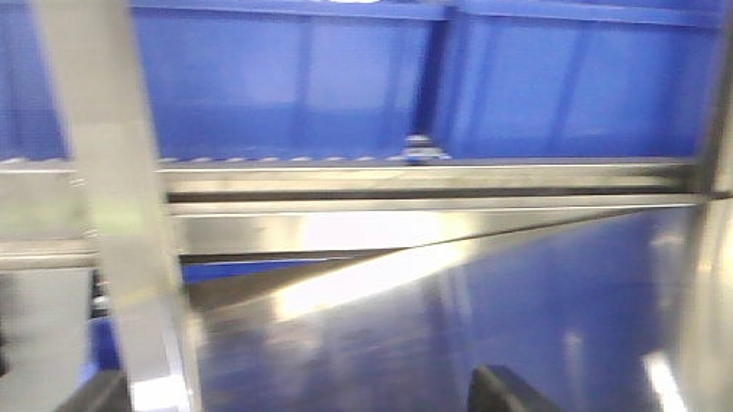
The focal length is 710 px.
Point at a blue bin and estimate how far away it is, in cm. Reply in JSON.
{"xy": [545, 80], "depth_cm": 76.0}
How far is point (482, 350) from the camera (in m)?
0.55
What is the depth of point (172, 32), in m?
0.69
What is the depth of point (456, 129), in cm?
76.9
